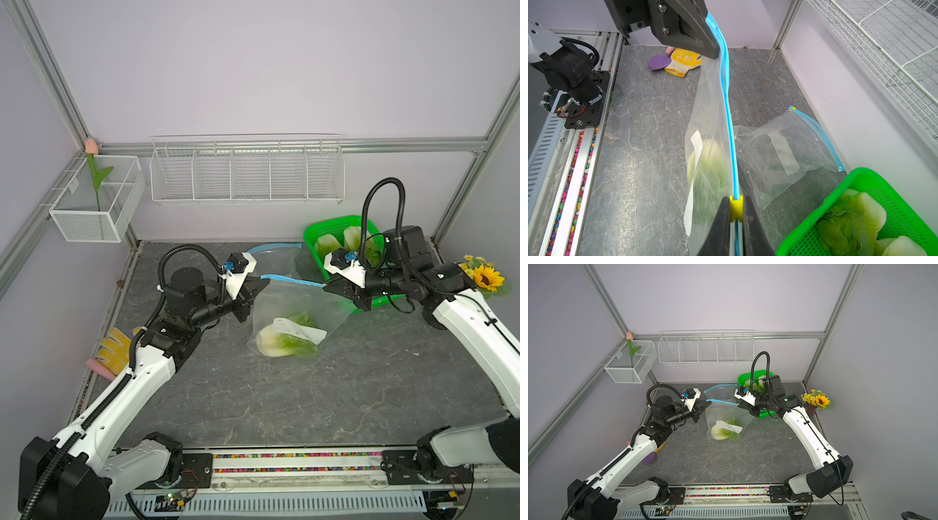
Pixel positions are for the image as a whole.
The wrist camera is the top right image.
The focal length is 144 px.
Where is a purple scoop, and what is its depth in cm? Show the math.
Pixel: (659, 61)
Edges: (649, 69), (671, 53)
Apparent size = √((671 - 649)² + (69 - 53)²) = 27 px
Physical size ≈ 10.9 cm
Depth = focal length · physical size / apparent size = 144 · 10.9 / 27 = 58.1 cm
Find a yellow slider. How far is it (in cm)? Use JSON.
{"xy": [736, 207], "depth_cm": 8.4}
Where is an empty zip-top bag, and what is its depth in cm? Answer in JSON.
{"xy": [783, 150], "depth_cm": 46.9}
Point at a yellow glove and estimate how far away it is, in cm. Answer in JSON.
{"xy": [683, 61], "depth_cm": 56.8}
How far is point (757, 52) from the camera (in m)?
0.705
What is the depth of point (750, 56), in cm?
68.1
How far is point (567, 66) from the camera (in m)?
0.315
